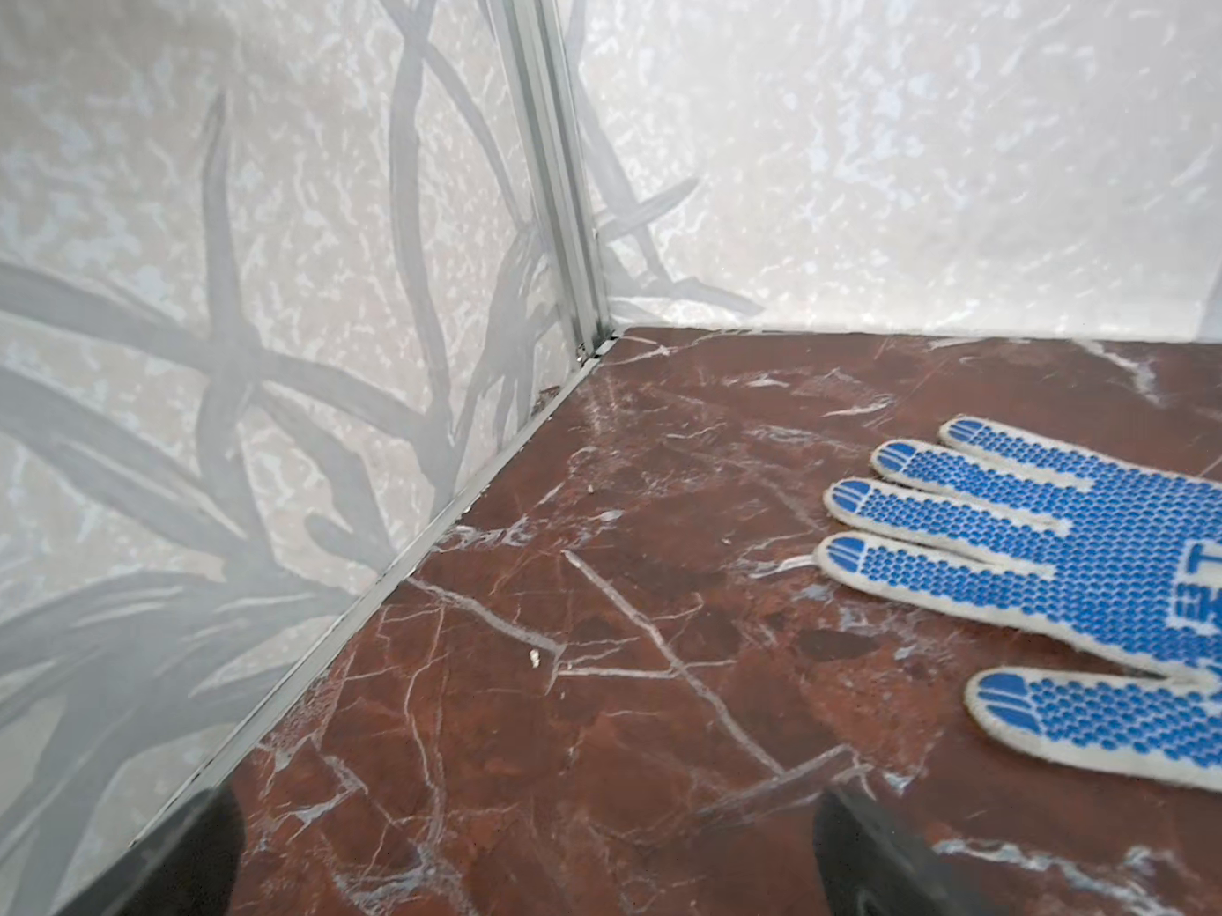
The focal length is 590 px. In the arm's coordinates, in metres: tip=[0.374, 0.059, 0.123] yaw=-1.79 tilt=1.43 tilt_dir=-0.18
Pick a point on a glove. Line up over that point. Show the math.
Glove: pixel (1213, 583)
Spot straight below the gripper: below the image
Error right in the image ≈ 0.219 m
Error up in the image ≈ 0.099 m
Image right, in the arm's axes = (cos(yaw), sin(yaw)) = (cos(-1.79), sin(-1.79)) = (-0.217, -0.976)
Image up, in the arm's axes = (-sin(yaw), cos(yaw)) = (0.976, -0.217)
Move = error right × image right + error up × image up = 0.219 × (-0.217, -0.976) + 0.099 × (0.976, -0.217) = (0.049, -0.235) m
Target = tip + move = (0.374, 0.059) + (0.049, -0.235) = (0.423, -0.176) m
Distance to move = √(0.049² + (-0.235)²) = 0.240 m
Lined up before moving (within 0.02 m)? 0.240 ≥ 0.02, so no
